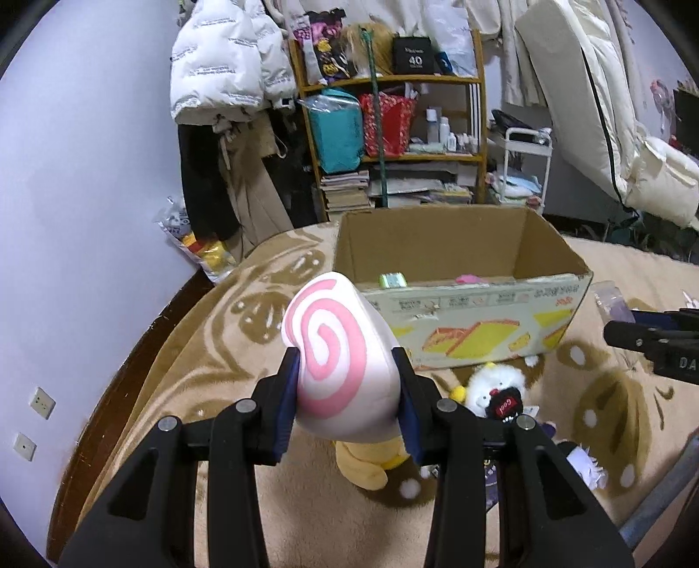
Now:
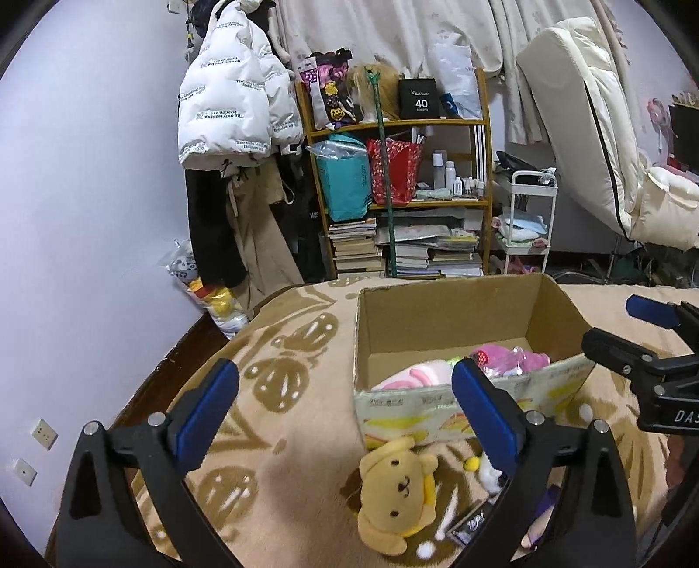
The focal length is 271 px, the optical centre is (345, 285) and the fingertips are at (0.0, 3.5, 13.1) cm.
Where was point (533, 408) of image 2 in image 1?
[521, 336]
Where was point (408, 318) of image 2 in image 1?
[391, 243]
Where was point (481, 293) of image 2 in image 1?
[464, 222]
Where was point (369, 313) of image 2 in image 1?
[352, 235]
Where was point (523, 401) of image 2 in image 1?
[509, 324]
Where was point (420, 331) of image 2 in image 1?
[403, 259]
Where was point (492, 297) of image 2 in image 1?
[476, 226]
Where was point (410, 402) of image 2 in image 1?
[387, 307]
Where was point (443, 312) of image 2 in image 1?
[426, 239]
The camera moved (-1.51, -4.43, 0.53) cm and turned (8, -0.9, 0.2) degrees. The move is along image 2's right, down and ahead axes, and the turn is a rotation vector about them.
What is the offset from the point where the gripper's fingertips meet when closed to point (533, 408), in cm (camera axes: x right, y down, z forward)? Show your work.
In image 1: (521, 336)
Lens distortion: too large to triangulate
Estimated depth ≈ 19.9 cm
Right of the camera ≈ 18.7 cm
Down from the camera ≈ 12.3 cm
Offset = (right, down, depth) − fingertips = (18.7, 12.3, 19.9) − (0.0, 3.5, 13.1) = (18.7, 8.8, 6.8) cm
Between the fingers? no
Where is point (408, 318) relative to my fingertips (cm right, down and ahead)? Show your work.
In image 1: (391, 243)
Lens distortion: small
Corrected for the turn = (391, 243) rotated by (-8, 0.9, -0.2) degrees = (395, 281)
Disparity in y = 281 − 318 = -37 px
Pixels from centre = 281 − 285 = -4 px
Depth = (focal length × move down − pixels from centre × move ahead) ÷ disparity = (271 × (-4.43) − (-4) × 0.53) ÷ (-37) = (-1200.53 − (-2.12)) ÷ (-37) = -1198.41 ÷ (-37) = 32.4 cm
Right of the camera ≈ 7.7 cm
Down from the camera ≈ 4.0 cm
Offset = (right, down, depth) − fingertips = (7.7, 4.0, 32.4) − (0.0, 3.5, 13.1) = (7.7, 0.5, 19.3) cm
Between the fingers? no
